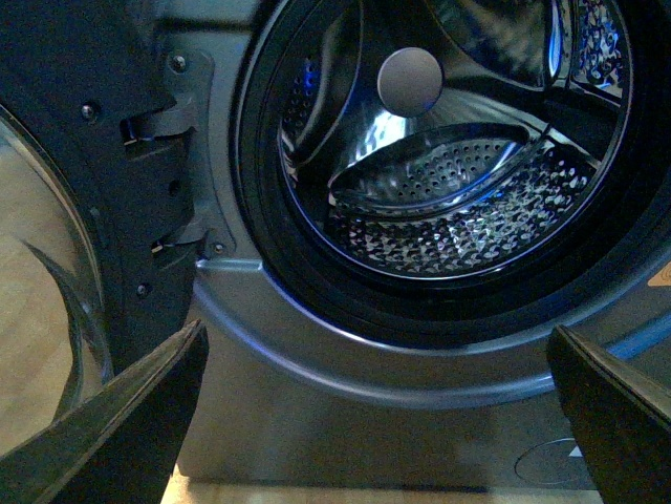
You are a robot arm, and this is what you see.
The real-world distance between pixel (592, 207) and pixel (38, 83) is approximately 0.447 m.
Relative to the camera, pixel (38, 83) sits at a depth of 0.190 m.
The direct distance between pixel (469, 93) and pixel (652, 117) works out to 0.404 m.
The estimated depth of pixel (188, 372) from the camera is 0.087 m.
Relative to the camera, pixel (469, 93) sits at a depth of 0.706 m.
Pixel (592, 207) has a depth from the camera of 0.407 m.
